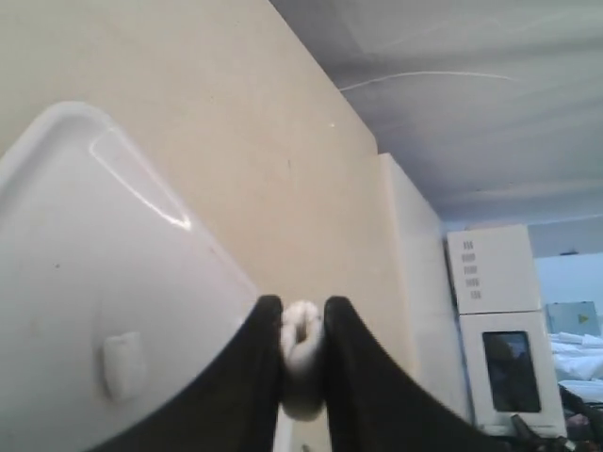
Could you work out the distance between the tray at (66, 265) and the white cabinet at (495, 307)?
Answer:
Roughly 138.6 centimeters in a straight line.
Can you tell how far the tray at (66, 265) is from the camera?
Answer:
About 19.2 centimeters from the camera.
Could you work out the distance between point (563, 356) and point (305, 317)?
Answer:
Just about 364.0 centimeters.
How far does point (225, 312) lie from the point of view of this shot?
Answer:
It's 29.5 centimeters away.
